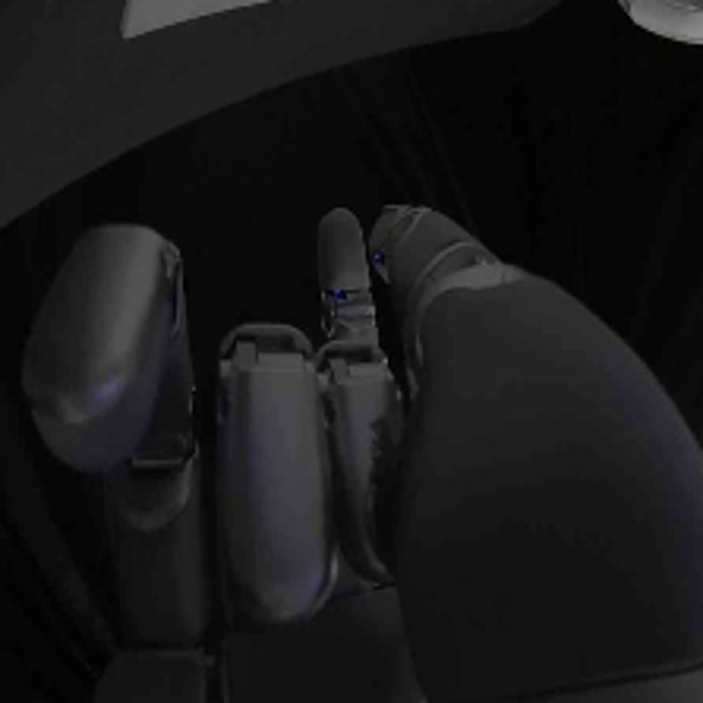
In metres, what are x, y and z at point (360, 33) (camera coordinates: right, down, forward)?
(0.000, -0.264, 0.393)

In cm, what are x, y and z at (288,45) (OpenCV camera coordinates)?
(-6.3, -21.2, 33.5)

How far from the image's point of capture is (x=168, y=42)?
0.764ft

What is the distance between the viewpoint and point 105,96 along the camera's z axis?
0.773ft

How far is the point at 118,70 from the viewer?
0.730 ft

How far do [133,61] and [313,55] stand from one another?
0.673ft

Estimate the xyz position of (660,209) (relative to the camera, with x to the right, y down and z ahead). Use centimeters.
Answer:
(71.2, -26.9, 78.4)

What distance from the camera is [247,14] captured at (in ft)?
0.843

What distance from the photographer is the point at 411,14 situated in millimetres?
410

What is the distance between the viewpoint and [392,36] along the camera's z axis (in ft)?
1.469

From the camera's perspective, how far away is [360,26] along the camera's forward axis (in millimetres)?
378

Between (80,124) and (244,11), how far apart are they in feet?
0.411

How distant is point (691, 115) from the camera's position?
692mm

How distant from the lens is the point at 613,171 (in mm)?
791
